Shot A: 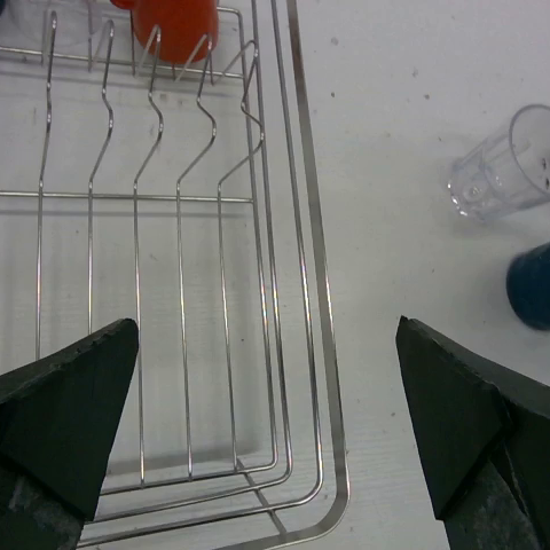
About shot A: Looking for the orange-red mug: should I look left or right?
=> Left.
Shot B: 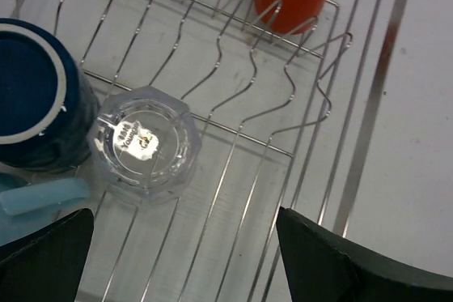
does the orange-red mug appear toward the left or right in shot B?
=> Right.
